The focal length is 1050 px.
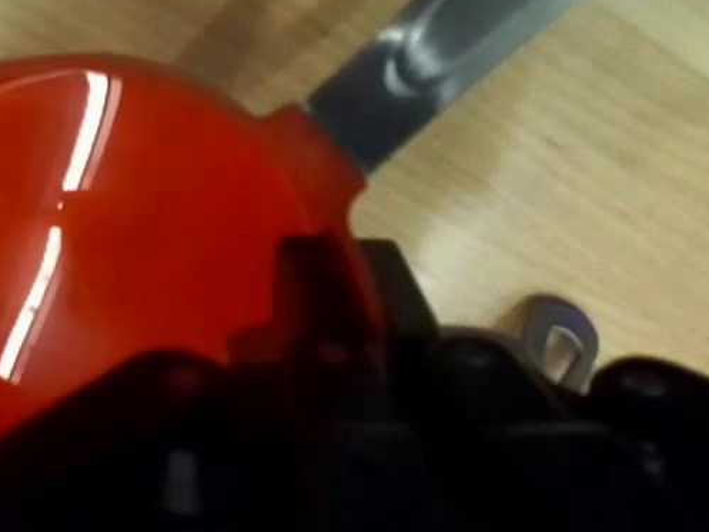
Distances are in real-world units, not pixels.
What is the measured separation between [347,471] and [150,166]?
0.083 meters

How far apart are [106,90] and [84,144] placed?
0.010 metres

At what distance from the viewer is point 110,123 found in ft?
0.543

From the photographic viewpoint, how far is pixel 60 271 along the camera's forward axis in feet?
0.567

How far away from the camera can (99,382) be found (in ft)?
0.381

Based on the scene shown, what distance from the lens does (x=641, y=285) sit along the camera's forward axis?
264 mm

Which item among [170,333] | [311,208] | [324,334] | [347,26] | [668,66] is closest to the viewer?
[324,334]

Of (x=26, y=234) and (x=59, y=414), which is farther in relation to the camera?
(x=26, y=234)

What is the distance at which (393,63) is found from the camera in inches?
6.34

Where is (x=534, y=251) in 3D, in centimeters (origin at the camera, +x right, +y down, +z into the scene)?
(4.1, -0.4, 25.5)

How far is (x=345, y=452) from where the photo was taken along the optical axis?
0.102 meters

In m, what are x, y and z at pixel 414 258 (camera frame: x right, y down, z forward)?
(0.013, -0.002, 0.249)

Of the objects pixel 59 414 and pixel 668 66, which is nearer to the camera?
pixel 59 414

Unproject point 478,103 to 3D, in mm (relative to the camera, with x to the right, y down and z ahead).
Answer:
(27, -37, 242)

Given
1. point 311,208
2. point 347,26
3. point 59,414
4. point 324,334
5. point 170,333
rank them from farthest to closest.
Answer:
1. point 347,26
2. point 170,333
3. point 311,208
4. point 324,334
5. point 59,414

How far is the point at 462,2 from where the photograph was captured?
15.6 centimetres

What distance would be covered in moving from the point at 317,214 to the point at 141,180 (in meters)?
0.032

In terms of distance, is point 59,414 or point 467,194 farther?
point 467,194

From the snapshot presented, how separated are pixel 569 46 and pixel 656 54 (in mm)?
20

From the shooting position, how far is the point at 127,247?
0.173m

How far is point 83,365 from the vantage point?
17.7 centimetres

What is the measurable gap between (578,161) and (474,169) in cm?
2.4
